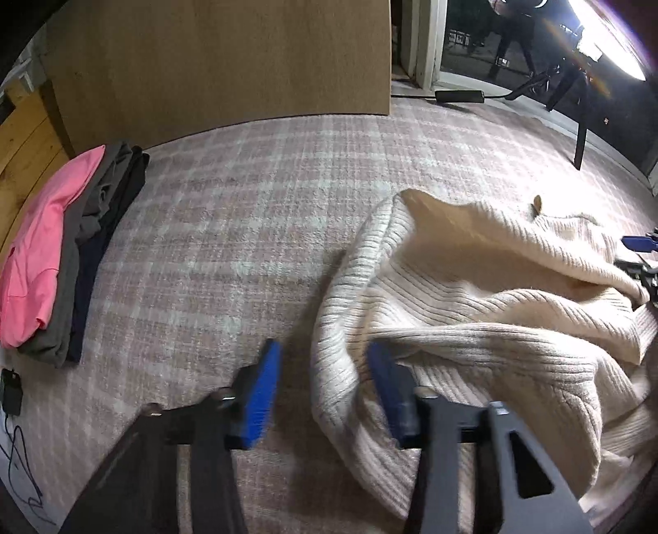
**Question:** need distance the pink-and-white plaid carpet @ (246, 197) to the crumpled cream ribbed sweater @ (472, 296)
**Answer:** Somewhere around 0.198m.

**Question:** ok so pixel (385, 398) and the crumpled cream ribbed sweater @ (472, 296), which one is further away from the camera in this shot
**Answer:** The crumpled cream ribbed sweater @ (472, 296) is further.

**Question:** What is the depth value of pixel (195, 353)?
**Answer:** About 0.153m from the camera.

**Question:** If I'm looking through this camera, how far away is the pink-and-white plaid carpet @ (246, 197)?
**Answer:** I'd say 0.212m.

